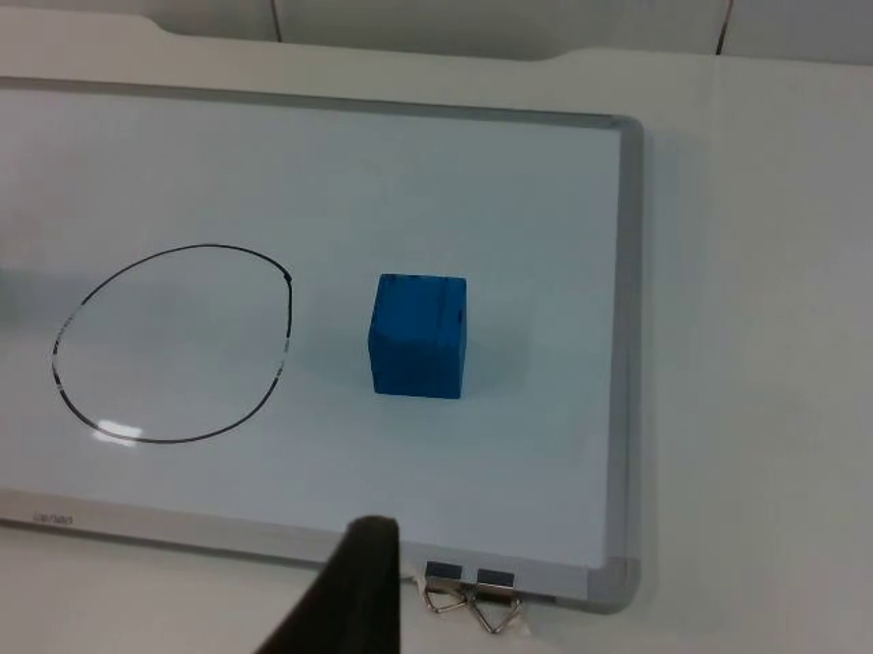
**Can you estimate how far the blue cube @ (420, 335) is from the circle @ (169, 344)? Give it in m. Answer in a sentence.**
distance from the circle @ (169, 344) to the blue cube @ (420, 335) is roughly 0.167 m

